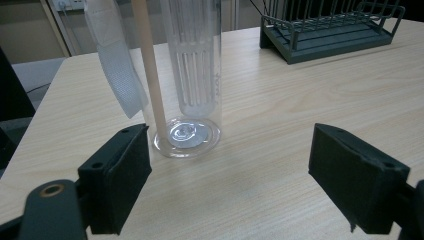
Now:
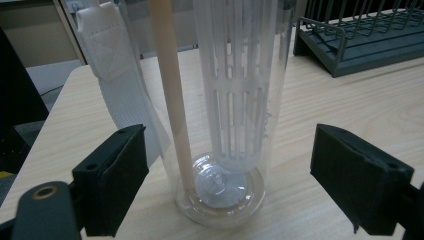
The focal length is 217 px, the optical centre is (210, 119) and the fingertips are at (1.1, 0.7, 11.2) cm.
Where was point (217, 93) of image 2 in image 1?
[177, 54]
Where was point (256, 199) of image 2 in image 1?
[212, 140]
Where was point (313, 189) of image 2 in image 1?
[254, 136]
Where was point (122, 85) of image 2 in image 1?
[113, 51]
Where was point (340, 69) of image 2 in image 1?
[293, 57]
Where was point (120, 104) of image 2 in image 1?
[111, 65]
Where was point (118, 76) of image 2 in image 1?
[110, 44]
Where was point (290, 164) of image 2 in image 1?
[242, 121]
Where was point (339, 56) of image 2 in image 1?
[291, 46]
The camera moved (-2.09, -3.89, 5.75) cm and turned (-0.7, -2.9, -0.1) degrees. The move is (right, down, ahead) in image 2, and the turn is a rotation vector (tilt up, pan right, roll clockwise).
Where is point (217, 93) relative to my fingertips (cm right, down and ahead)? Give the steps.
Match in image 1: (177, 54)
Lens distortion: small
With the camera's turn undone = (177, 54) rotated by (0.7, 2.9, 0.1) degrees = (188, 51)
Disparity in y = 51 - 93 = -42 px
Pixels from centre = 51 - 119 = -68 px
Depth = (focal length * move down - pixels from centre * move ahead) / disparity = (217 * (-3.89) - (-68) * 5.75) / (-42) = (-844.13 - (-391)) / (-42) = -453.13 / (-42) = 10.8 cm
Right of the camera = (x - centre x) * depth / focal length = (217 - 210) * 10.8 / 217 = 0.3 cm
Down from the camera = (y - centre y) * depth / focal length = (93 - 119) * 10.8 / 217 = -1.3 cm
From the fingertips = (right, down, depth) - fingertips = (0.3, -1.3, 10.8) - (1.1, 0.7, 11.2) = (-0.8, -2.0, -0.4) cm
Between the fingers? no
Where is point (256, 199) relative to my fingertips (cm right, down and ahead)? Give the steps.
Match in image 1: (212, 140)
Lens distortion: small
With the camera's turn undone = (212, 140) rotated by (0.7, 2.9, 0.1) degrees = (223, 137)
Disparity in y = 137 - 199 = -62 px
Pixels from centre = 137 - 119 = 18 px
Depth = (focal length * move down - pixels from centre * move ahead) / disparity = (217 * (-3.89) - 18 * 5.75) / (-62) = (-844.13 - 103.5) / (-62) = -947.63 / (-62) = 15.3 cm
Right of the camera = (x - centre x) * depth / focal length = (256 - 210) * 15.3 / 217 = 3.2 cm
Down from the camera = (y - centre y) * depth / focal length = (199 - 119) * 15.3 / 217 = 5.6 cm
From the fingertips = (right, down, depth) - fingertips = (3.2, 5.6, 15.3) - (1.1, 0.7, 11.2) = (2.1, 4.9, 4.1) cm
Between the fingers? no
